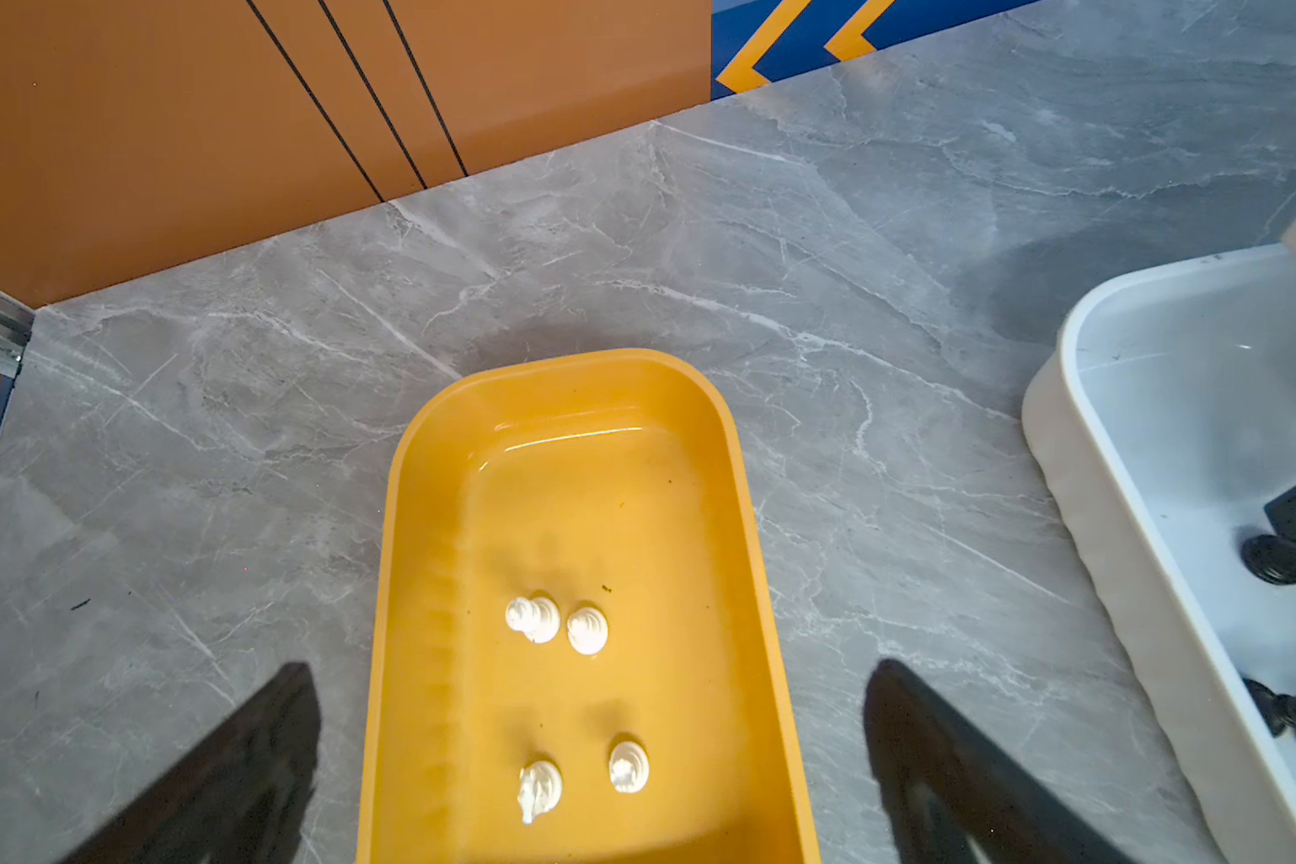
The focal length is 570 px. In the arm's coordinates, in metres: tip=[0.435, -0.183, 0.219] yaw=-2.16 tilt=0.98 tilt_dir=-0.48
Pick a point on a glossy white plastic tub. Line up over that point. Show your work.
Glossy white plastic tub: pixel (1223, 368)
Going straight down, the gripper lands at: (654, 701)
Offset right in the image ≈ 0.294 m
Offset up in the image ≈ 0.135 m
Image right, in the arm's axes = (cos(yaw), sin(yaw)) = (cos(-2.16), sin(-2.16)) = (-0.556, -0.831)
Image up, in the arm's axes = (-sin(yaw), cos(yaw)) = (0.831, -0.556)
Move = offset right × image right + offset up × image up = 0.294 × (-0.556, -0.831) + 0.135 × (0.831, -0.556) = (-0.051, -0.319) m
Target = tip + move = (0.435, -0.183) + (-0.051, -0.319) = (0.384, -0.502) m
Distance to move = √((-0.051)² + (-0.319)²) = 0.323 m
Lined up before the move (within 0.02 m)? 0.323 ≥ 0.02, so no
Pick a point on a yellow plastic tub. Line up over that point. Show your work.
Yellow plastic tub: pixel (565, 477)
Going straight down, the gripper lands at: (654, 701)
Offset right in the image ≈ -0.043 m
Offset up in the image ≈ 0.105 m
Image right, in the arm's axes = (cos(yaw), sin(yaw)) = (cos(-2.16), sin(-2.16)) = (-0.556, -0.831)
Image up, in the arm's axes = (-sin(yaw), cos(yaw)) = (0.831, -0.556)
Move = offset right × image right + offset up × image up = -0.043 × (-0.556, -0.831) + 0.105 × (0.831, -0.556) = (0.111, -0.023) m
Target = tip + move = (0.435, -0.183) + (0.111, -0.023) = (0.546, -0.206) m
Distance to move = √(0.111² + (-0.023)²) = 0.113 m
Lined up before the move (within 0.02 m)? 0.113 ≥ 0.02, so no
